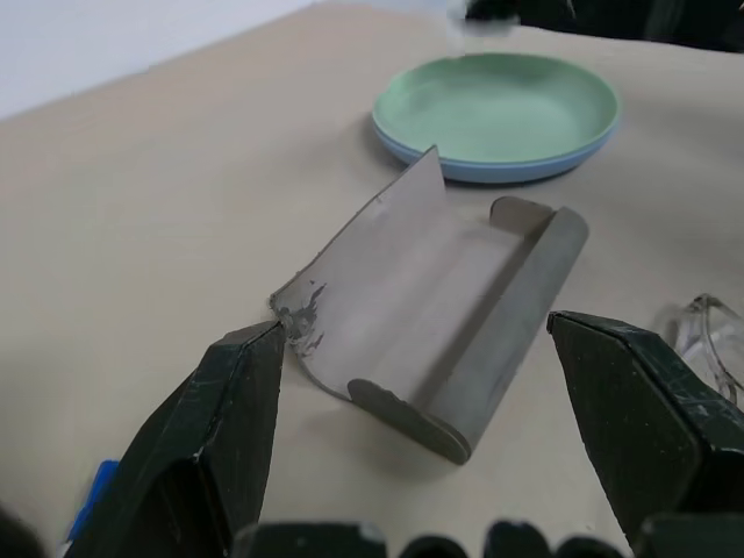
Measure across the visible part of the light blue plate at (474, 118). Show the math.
True size ≈ 16.8 cm
Edges: (373, 118), (617, 118)
Apparent size = 617 - 373 = 244 px
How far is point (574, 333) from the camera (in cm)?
9.3
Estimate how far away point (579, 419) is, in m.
0.09
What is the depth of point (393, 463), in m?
0.17
